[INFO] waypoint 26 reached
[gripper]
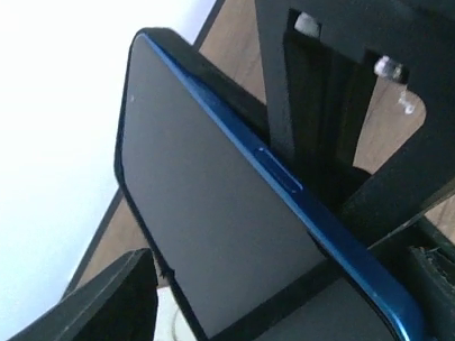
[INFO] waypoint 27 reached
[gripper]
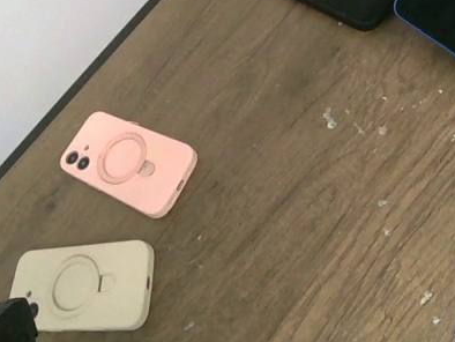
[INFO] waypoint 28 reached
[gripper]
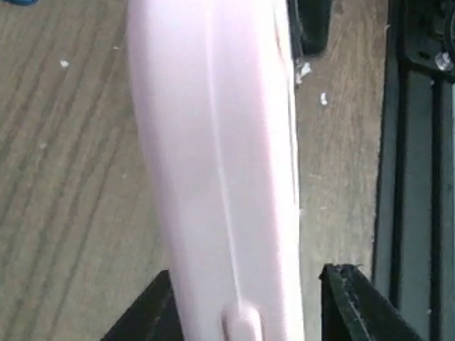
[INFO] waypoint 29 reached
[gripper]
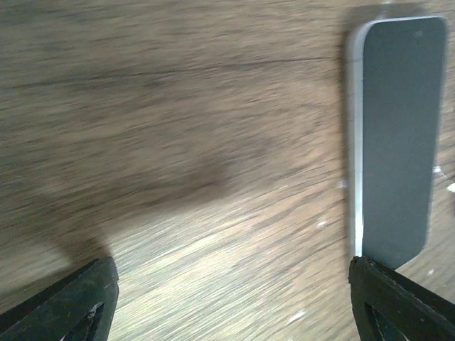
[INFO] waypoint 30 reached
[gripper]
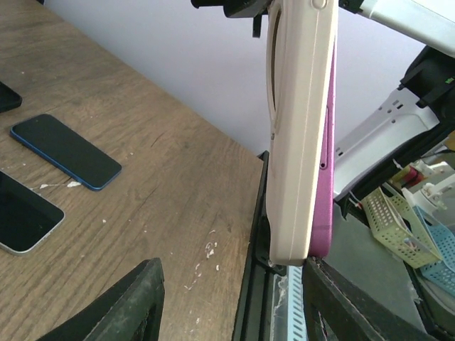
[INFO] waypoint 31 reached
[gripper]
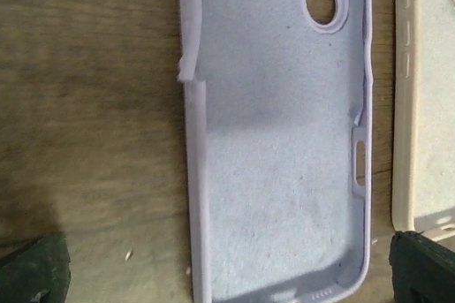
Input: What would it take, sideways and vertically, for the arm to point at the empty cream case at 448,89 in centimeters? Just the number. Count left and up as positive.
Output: [-11.4, 1.5]
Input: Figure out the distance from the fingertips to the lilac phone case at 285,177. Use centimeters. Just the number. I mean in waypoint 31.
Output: 4.6
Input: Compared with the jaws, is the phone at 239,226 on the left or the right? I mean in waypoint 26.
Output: left
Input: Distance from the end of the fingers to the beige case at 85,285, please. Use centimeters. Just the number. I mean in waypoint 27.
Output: 34.9
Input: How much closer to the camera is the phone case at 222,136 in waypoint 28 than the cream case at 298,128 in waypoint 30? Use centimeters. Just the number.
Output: 4.2
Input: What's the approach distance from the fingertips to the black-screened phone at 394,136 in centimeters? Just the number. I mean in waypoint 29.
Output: 7.3
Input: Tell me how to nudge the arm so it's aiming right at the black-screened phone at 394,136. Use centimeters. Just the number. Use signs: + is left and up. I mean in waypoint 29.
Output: [-8.9, 2.7]
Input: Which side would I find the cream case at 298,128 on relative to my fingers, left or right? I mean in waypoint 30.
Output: right
